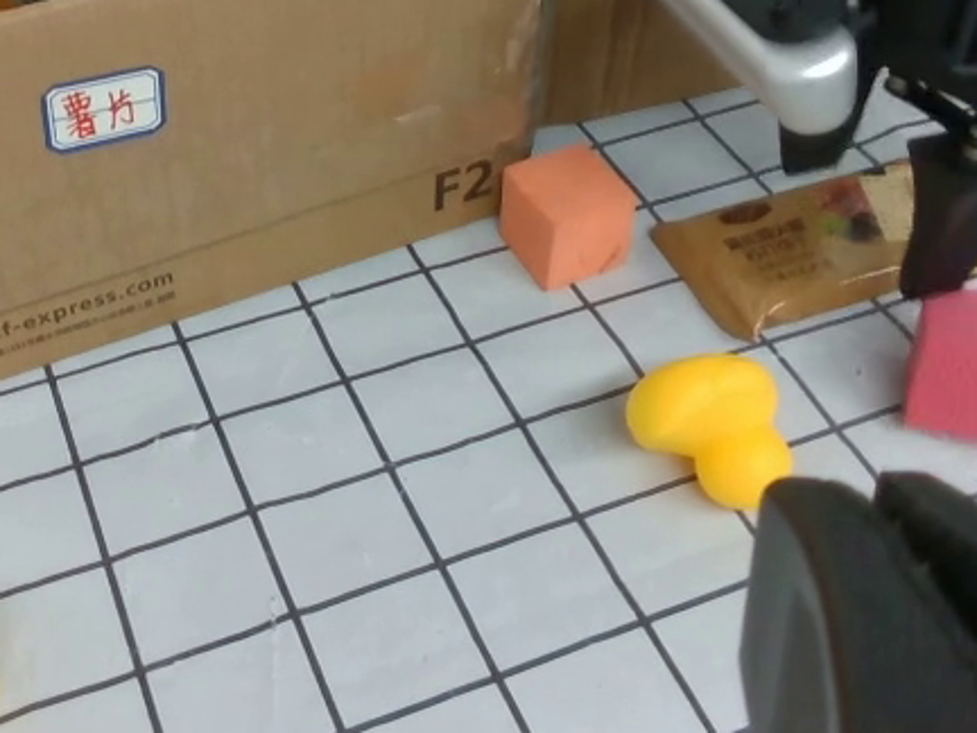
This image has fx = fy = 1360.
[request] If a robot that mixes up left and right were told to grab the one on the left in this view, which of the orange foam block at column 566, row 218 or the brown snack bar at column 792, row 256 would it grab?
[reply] the brown snack bar
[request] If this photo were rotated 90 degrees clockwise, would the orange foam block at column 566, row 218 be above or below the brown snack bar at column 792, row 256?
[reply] above
